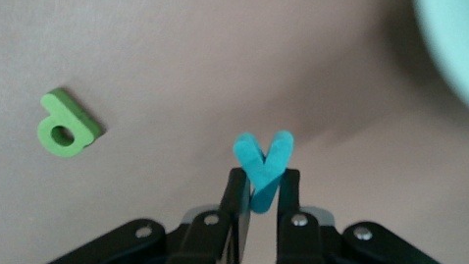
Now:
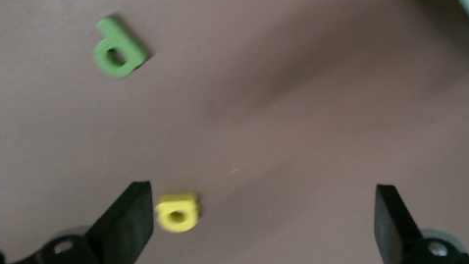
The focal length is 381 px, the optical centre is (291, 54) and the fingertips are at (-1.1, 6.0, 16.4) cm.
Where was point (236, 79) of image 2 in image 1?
[199, 155]
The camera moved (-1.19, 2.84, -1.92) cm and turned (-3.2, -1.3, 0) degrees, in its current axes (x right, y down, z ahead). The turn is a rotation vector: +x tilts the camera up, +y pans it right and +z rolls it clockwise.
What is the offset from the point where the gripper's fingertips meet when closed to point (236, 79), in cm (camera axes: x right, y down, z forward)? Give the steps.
Match in image 1: (199, 155)
Lens distortion: small
With the camera's turn undone = (199, 155) rotated by (3.2, 1.3, 0) degrees = (209, 132)
Parallax in y = 132 - 79 = 53 px
Pixels from centre = 132 - 54 = 78 px
Depth = (focal length * move down - pixels from centre * move ahead) / parallax = (381 * 2.84 - 78 * (-1.92)) / 53 = (1082.04 - (-149.76)) / 53 = 1231.8 / 53 = 23.2 cm
Right of the camera = (x - centre x) * depth / focal length = (236 - 291) * 23.2 / 381 = -3.3 cm
Down from the camera = (y - centre y) * depth / focal length = (79 - 54) * 23.2 / 381 = 1.5 cm
From the fingertips = (right, down, depth) - fingertips = (-3.3, 1.5, 23.2) - (-1.1, 6.0, 16.4) = (-2.2, -4.5, 6.8) cm
Is that point where the fingertips would close? no
